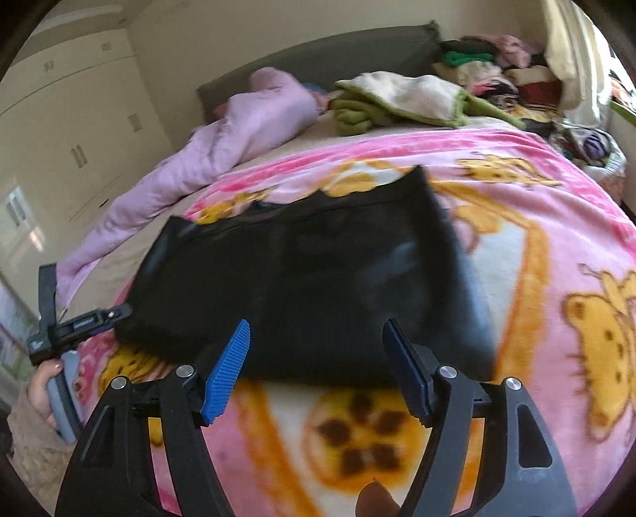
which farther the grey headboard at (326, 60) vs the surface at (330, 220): The grey headboard at (326, 60)
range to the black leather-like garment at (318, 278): 22.5 centimeters
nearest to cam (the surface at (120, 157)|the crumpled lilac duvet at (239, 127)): The crumpled lilac duvet at (239, 127)
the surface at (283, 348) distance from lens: 19.0 centimeters
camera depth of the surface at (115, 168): 161.7 centimeters
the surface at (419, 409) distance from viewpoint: 6.4 centimeters
